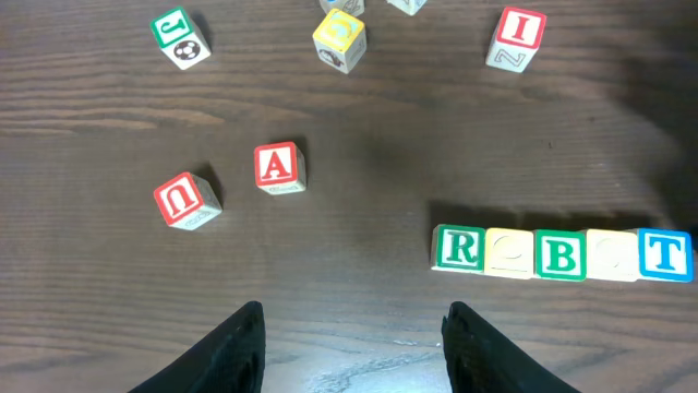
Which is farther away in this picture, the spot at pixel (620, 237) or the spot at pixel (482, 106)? the spot at pixel (482, 106)
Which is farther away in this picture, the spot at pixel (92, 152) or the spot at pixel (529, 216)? the spot at pixel (92, 152)
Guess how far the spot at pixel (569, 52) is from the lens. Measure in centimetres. 27.8 centimetres
